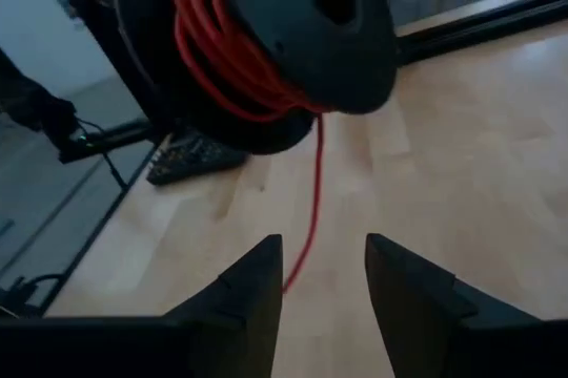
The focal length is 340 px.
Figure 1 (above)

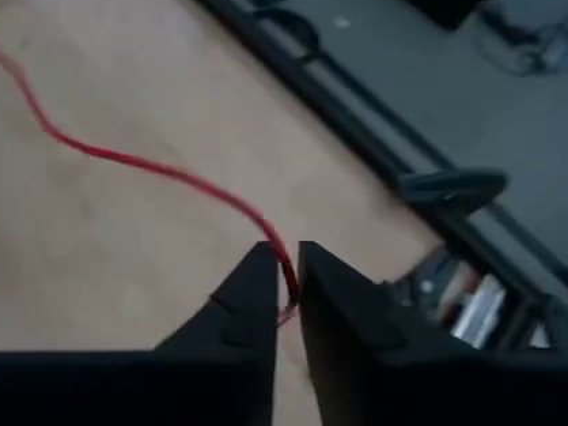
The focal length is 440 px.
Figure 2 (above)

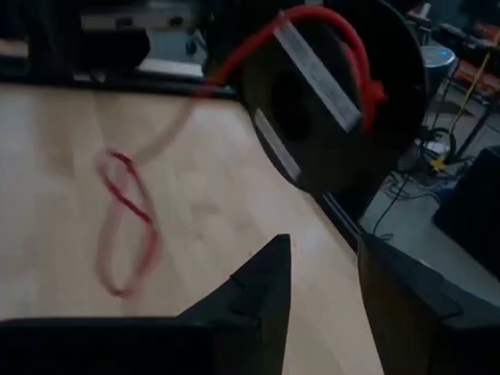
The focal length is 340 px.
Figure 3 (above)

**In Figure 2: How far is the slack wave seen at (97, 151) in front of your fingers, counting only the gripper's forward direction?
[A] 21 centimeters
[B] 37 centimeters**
[A] 21 centimeters

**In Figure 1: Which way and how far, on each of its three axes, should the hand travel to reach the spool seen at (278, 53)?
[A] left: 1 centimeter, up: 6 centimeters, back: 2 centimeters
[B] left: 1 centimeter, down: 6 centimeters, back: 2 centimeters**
[A] left: 1 centimeter, up: 6 centimeters, back: 2 centimeters

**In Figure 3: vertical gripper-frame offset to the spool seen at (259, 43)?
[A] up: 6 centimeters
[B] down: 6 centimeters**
[A] up: 6 centimeters

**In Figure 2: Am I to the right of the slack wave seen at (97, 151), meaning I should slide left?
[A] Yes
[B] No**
[A] Yes

